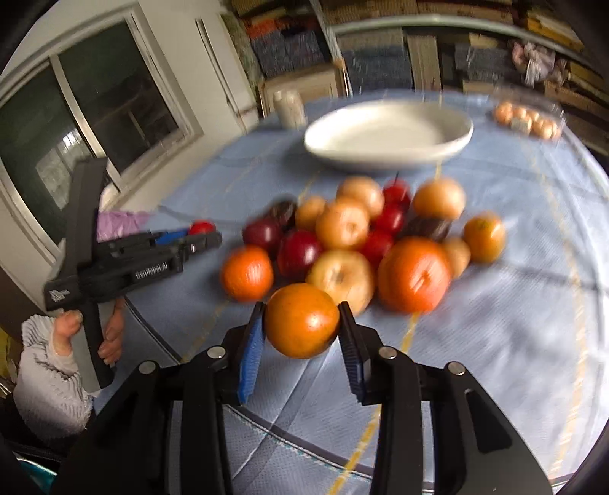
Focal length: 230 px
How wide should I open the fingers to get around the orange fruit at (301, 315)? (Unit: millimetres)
I'd put it at 36mm.
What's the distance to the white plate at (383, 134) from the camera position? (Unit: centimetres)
Estimated at 33.0cm.
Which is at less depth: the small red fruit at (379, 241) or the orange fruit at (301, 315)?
The orange fruit, I think.
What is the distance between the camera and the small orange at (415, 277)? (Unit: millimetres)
It's 127mm away.
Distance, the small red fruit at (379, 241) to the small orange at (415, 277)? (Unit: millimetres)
Somewhere around 48mm.
